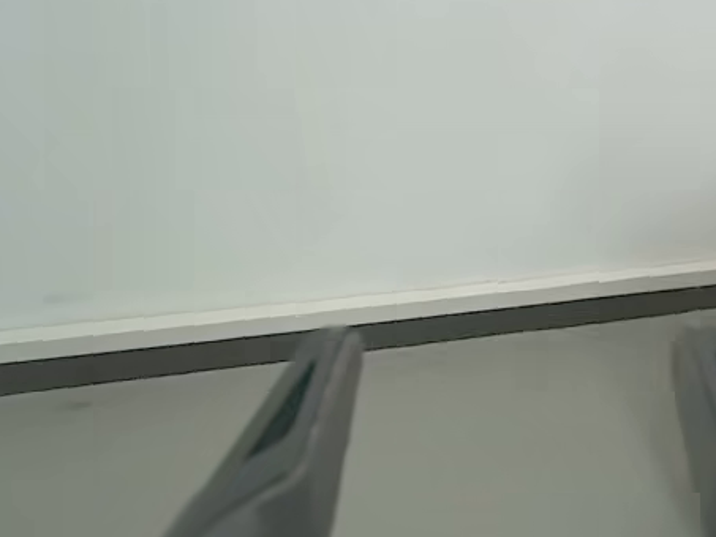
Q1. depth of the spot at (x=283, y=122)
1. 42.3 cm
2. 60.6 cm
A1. 2

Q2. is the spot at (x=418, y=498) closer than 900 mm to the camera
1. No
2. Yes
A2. 2

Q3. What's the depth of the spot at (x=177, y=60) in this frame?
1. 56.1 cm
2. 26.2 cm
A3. 1

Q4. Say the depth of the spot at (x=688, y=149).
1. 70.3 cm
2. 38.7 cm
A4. 1

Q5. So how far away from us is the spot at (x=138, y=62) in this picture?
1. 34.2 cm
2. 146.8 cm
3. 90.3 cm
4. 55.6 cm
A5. 4

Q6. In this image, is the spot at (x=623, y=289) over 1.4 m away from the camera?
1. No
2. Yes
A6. 1

